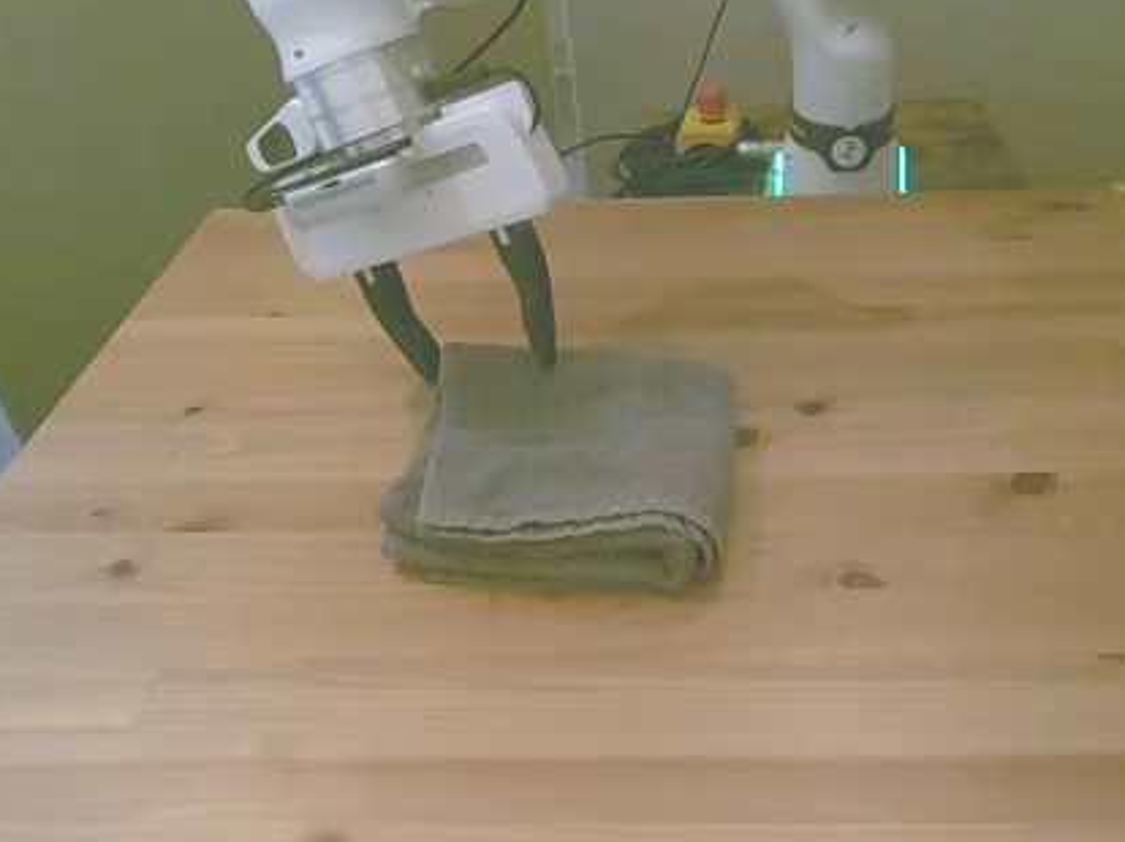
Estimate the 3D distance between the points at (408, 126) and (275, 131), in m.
0.084
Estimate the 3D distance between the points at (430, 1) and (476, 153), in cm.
10.4
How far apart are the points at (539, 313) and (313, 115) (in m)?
0.182
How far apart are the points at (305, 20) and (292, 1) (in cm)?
1.2
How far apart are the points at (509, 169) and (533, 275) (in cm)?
7.9
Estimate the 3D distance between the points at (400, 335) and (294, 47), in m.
0.201
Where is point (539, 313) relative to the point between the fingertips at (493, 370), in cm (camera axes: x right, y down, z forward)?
3.5, -3.9, -3.2
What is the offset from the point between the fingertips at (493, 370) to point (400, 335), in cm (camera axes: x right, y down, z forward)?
-6.2, -2.4, -0.2
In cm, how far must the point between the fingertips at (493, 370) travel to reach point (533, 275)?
8.0
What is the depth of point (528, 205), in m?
0.644
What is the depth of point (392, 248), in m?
0.686
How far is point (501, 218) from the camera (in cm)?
65.4
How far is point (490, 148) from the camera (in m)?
0.637
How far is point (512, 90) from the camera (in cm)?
63.4
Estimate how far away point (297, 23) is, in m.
0.617
